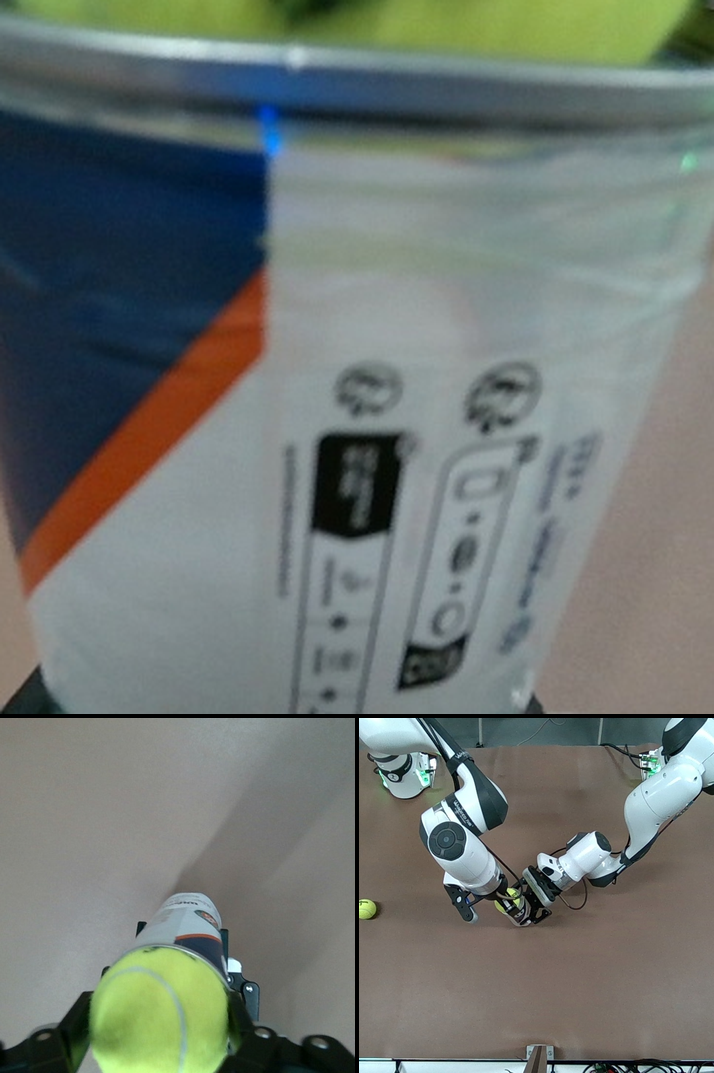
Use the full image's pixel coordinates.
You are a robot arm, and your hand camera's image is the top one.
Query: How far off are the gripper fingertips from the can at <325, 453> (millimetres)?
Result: 116
